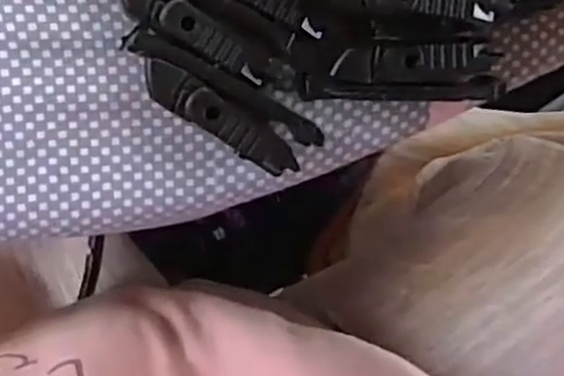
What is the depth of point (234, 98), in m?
0.256
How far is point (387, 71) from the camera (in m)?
0.266
